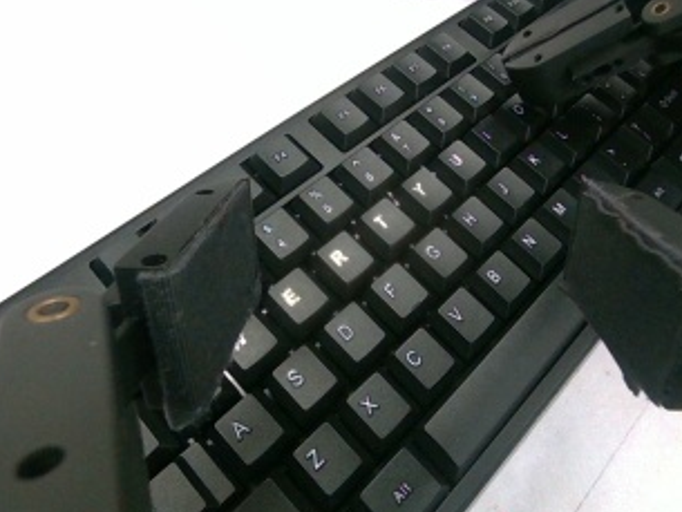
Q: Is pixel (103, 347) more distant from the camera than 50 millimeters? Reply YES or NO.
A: YES
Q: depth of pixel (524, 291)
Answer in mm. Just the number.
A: 149
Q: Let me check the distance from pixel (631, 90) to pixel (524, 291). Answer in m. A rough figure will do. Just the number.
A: 0.11
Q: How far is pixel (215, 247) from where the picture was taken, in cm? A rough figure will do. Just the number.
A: 9
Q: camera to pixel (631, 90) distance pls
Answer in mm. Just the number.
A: 188
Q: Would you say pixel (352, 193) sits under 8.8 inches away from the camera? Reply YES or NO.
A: YES
